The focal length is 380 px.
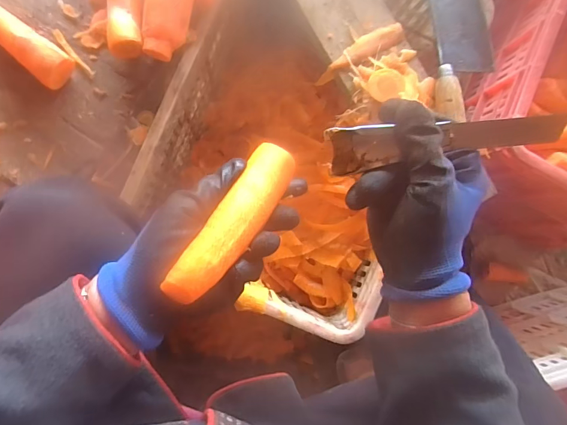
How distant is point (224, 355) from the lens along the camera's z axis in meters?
0.729

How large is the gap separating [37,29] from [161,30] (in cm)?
16.9

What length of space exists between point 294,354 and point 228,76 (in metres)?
0.547

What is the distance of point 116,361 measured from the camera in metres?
0.258

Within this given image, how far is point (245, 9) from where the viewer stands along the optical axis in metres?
0.651

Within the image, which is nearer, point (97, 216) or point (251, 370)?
point (97, 216)

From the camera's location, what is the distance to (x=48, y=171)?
1.464 feet

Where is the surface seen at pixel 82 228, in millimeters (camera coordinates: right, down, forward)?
(-201, 16, 365)

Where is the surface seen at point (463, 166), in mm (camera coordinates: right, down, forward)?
(131, -34, 293)

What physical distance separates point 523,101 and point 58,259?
1.925 ft

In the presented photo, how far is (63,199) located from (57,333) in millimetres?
159

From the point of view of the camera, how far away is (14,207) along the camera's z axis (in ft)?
1.111

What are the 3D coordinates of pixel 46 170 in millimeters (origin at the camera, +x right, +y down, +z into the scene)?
(-291, -52, 445)

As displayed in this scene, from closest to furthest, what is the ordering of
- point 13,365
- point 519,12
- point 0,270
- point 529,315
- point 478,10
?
point 13,365, point 0,270, point 478,10, point 519,12, point 529,315

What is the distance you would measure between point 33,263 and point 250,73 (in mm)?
496

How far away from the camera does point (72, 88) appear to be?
1.490 feet

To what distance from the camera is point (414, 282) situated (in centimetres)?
28.5

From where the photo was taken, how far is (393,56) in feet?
1.624

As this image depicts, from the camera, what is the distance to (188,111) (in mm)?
555

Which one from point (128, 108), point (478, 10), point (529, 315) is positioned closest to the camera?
point (128, 108)

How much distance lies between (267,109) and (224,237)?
0.414 m

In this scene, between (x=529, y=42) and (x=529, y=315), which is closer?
(x=529, y=42)

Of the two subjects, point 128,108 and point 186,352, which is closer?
point 128,108
